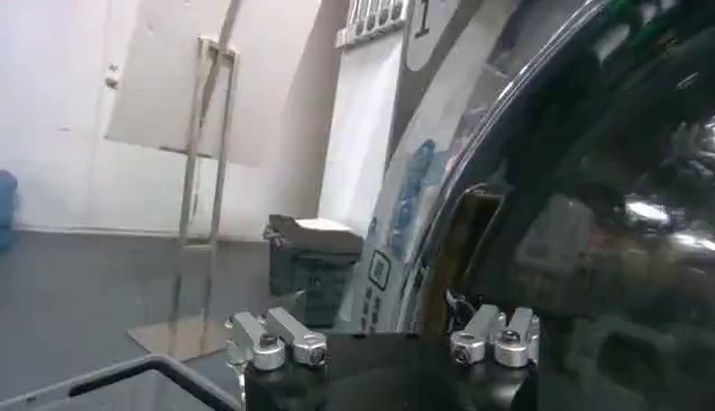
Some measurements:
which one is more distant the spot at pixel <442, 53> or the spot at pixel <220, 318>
spot at pixel <220, 318>
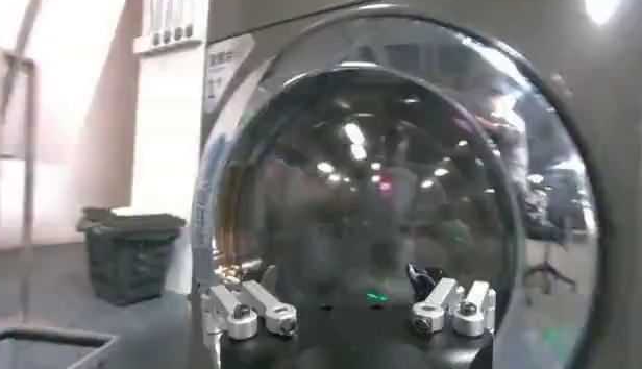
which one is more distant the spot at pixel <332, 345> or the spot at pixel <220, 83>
spot at pixel <220, 83>
